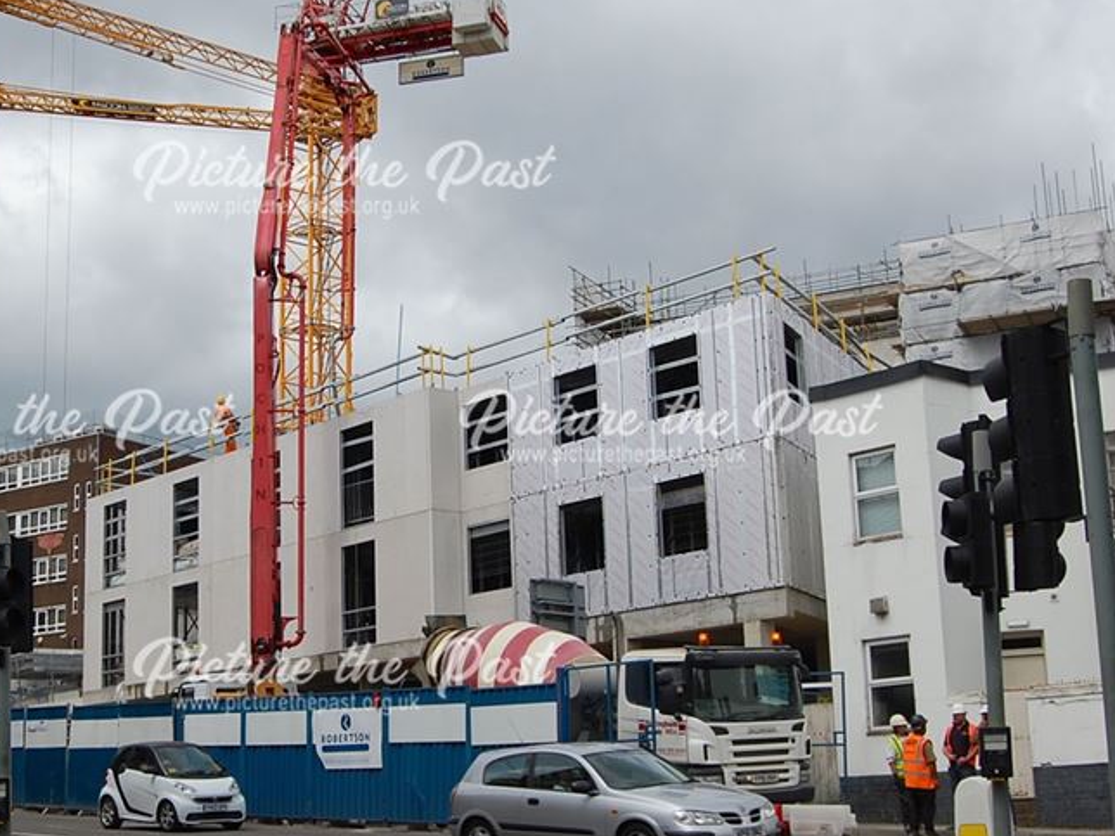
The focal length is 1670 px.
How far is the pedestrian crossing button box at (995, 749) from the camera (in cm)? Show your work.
Endpoints: (995, 725), (995, 779)
Physical span ≈ 37.7 cm
Span in the image = 779 − 725 = 54 px
Depth = focal length × physical span ÷ span in the image = 1670 × 37.7 ÷ 54 = 1165.9 cm
